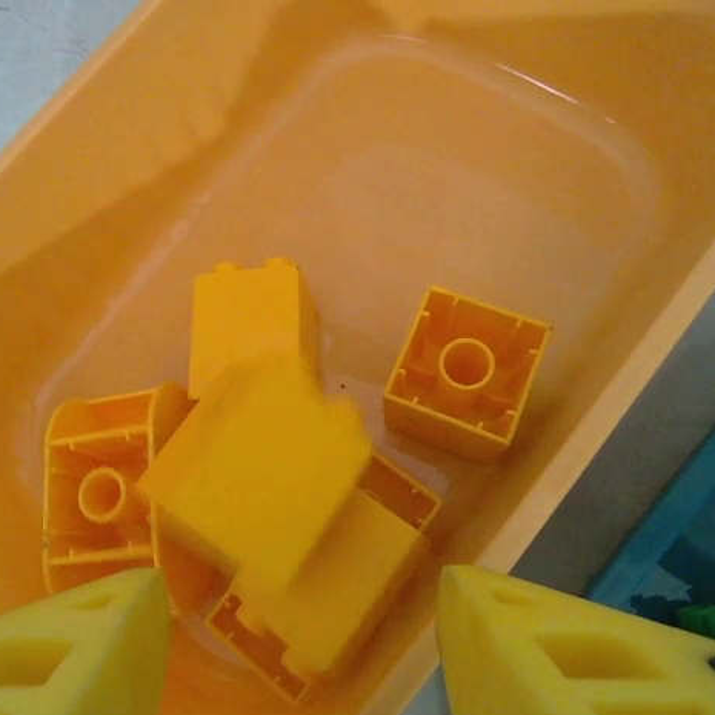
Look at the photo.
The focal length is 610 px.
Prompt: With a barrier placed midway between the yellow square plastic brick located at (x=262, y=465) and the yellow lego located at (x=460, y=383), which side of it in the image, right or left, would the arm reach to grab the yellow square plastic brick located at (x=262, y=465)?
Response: left

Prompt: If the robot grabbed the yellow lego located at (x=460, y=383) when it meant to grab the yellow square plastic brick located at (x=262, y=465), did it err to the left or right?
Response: right

